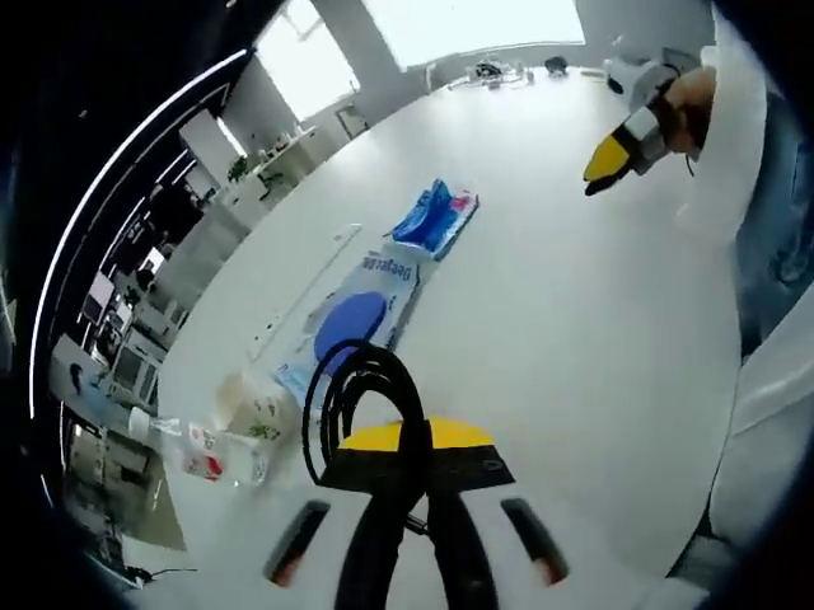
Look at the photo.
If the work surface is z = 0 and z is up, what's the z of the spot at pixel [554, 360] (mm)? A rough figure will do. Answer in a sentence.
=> It's 0 mm up.
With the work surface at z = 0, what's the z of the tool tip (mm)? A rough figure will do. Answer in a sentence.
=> The tips are 103 mm up.
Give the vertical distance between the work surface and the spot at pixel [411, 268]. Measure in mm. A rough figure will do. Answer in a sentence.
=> Its height is 20 mm.
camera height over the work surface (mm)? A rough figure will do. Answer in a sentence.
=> It's 221 mm up.
